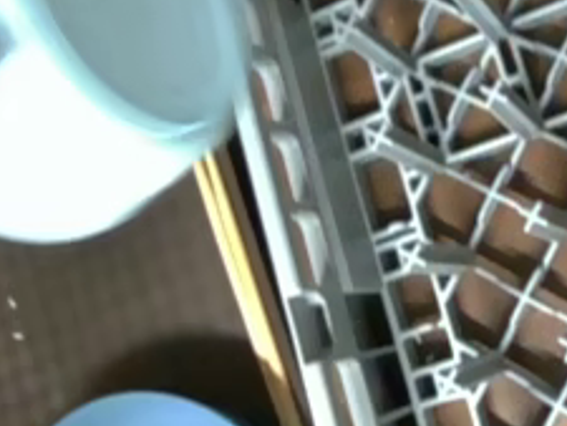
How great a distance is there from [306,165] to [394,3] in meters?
0.11

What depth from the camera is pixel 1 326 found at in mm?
555

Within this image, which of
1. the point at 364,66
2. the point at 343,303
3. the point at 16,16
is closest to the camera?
the point at 16,16

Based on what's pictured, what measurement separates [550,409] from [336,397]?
4.52 inches

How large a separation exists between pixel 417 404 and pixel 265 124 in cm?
15.7

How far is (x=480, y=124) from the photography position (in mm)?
408

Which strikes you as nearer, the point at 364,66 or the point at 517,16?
the point at 517,16

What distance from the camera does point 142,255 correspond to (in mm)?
509

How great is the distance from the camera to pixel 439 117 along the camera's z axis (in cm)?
41.4

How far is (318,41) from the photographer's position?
1.474ft

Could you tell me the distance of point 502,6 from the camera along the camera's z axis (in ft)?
1.34

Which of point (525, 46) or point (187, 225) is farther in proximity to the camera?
point (187, 225)

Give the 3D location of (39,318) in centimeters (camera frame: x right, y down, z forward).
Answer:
(-14.8, 6.6, 54.1)

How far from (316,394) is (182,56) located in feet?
0.53

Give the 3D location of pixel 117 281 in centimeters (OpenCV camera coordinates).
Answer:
(-9.7, 4.1, 51.6)

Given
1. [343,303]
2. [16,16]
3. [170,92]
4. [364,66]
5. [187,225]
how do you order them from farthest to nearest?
[187,225]
[364,66]
[343,303]
[170,92]
[16,16]

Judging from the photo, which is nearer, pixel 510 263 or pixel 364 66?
pixel 510 263

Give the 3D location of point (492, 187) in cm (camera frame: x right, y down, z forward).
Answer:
(10.3, -1.2, 39.1)

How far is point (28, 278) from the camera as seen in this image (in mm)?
548

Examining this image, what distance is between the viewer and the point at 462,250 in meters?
0.39

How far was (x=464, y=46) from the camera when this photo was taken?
40.9 centimetres

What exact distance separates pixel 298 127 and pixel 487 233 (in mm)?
109

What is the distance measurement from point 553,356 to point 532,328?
0.65 inches
